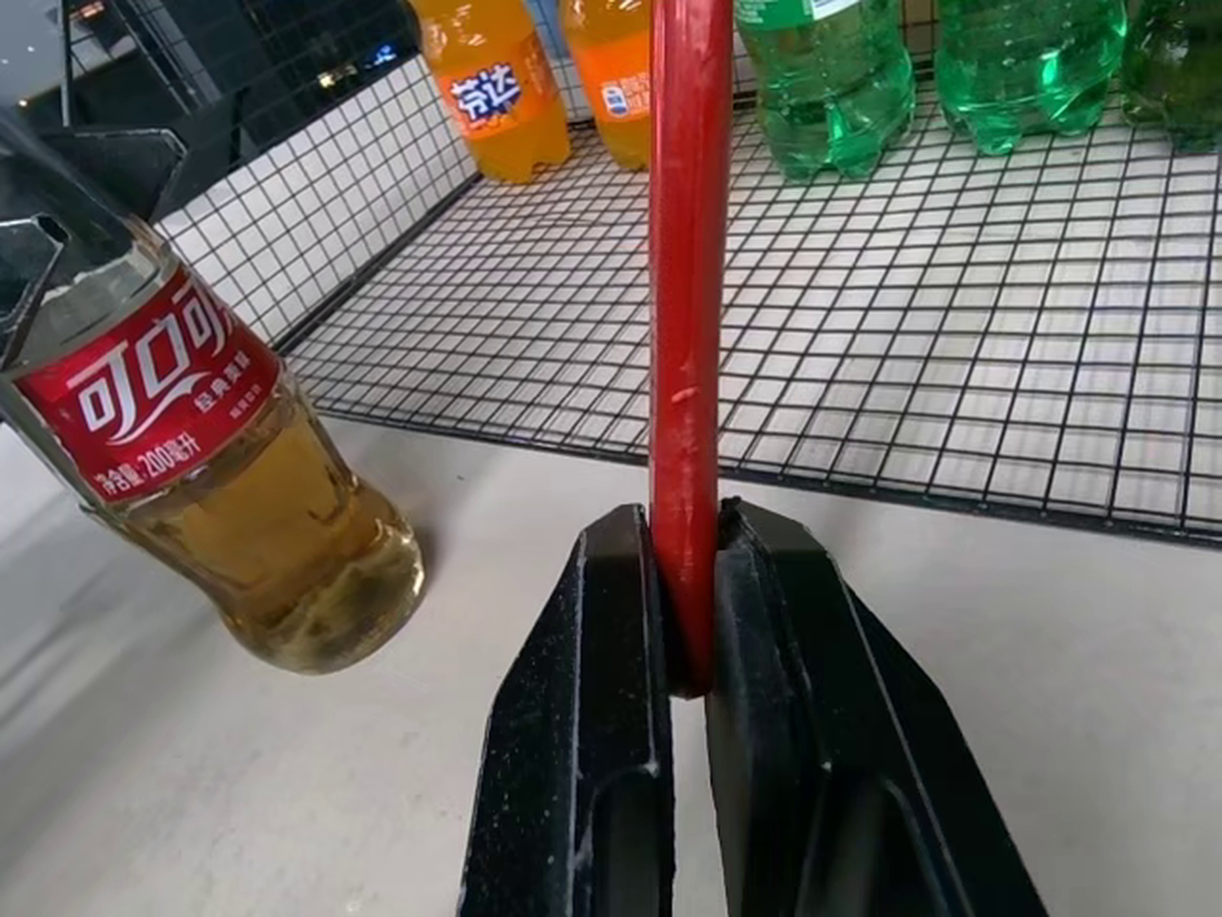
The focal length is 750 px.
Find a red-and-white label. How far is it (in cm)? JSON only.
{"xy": [146, 402], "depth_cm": 15.9}
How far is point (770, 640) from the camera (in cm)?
6.9
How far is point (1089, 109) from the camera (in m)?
0.263
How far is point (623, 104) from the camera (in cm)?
34.9
